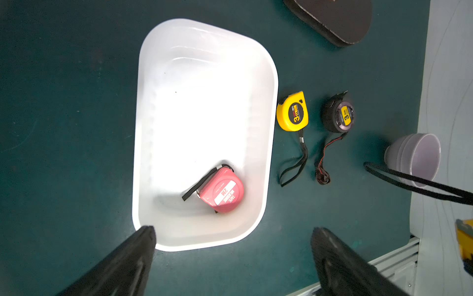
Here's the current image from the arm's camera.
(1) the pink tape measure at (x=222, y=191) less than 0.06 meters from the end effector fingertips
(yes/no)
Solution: No.
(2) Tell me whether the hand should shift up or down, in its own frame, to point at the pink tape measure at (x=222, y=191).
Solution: Down.
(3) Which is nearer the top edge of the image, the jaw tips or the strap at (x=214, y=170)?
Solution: The strap at (x=214, y=170).
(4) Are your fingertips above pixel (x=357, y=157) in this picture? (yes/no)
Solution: No.
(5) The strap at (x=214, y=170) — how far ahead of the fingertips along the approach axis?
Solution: ~152 millimeters.
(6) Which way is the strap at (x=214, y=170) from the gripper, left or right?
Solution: Left.
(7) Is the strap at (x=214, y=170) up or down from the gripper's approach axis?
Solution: Down.
